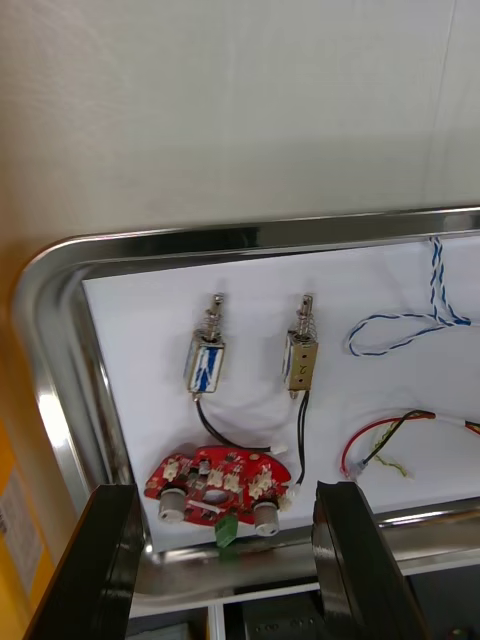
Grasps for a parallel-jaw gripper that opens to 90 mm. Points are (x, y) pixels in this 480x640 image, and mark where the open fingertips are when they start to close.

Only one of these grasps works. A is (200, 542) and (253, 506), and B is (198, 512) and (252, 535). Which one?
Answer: B

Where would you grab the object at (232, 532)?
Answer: [[206, 517], [243, 532]]

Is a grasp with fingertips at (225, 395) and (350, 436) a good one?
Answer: No

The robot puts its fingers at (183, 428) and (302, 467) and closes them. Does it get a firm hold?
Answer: Yes

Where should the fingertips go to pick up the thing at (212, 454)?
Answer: [[171, 431], [302, 463]]

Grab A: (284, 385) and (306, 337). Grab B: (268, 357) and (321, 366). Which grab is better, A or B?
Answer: B

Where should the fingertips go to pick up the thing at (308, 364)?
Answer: [[262, 356], [328, 363]]

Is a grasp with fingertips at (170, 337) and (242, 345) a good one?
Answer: Yes

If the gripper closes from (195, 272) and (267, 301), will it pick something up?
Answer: No

